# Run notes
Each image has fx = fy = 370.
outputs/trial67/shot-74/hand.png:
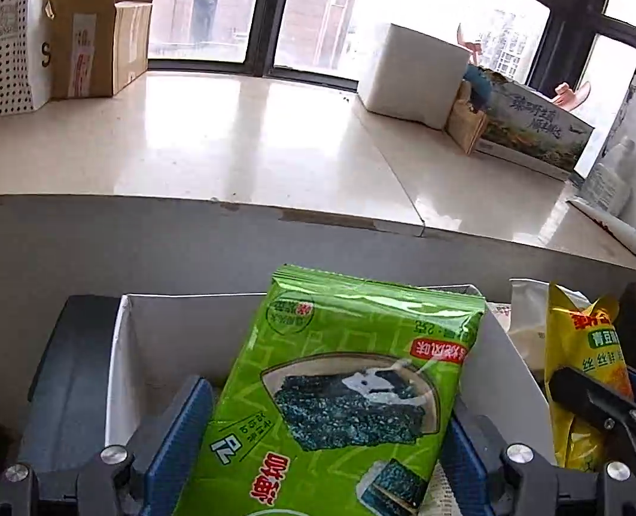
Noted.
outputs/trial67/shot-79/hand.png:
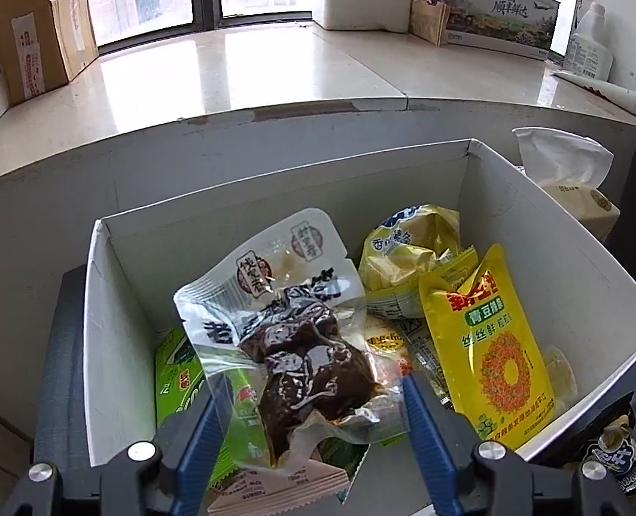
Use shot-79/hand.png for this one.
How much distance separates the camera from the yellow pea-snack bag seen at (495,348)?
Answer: 18.6 centimetres
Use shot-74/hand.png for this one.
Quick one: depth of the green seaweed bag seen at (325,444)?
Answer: 9.0 centimetres
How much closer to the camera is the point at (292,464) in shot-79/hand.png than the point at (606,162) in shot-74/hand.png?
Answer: 46.1 centimetres
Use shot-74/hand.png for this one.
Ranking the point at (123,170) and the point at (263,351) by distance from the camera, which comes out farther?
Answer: the point at (123,170)
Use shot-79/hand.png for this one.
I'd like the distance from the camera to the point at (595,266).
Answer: 18.9 centimetres
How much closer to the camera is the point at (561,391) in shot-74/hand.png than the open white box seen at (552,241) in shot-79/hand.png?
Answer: 8.1 centimetres
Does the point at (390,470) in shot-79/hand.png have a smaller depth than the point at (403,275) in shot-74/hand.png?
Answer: yes
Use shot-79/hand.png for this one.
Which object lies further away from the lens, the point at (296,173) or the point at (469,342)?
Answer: the point at (296,173)
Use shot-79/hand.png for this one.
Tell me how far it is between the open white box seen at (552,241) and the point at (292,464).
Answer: 22.4 centimetres
